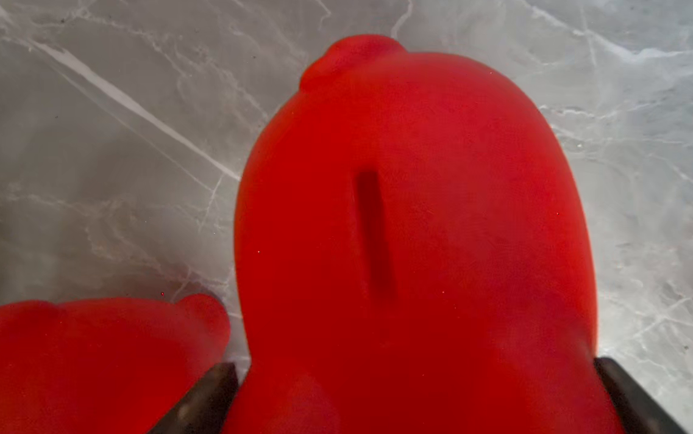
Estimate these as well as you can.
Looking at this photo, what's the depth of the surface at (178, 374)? 15.2cm
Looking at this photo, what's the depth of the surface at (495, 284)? 8.0cm
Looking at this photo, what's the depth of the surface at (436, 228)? 8.1cm
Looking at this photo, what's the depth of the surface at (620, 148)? 17.1cm
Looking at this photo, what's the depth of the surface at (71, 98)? 20.4cm
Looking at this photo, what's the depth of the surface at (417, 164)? 8.1cm
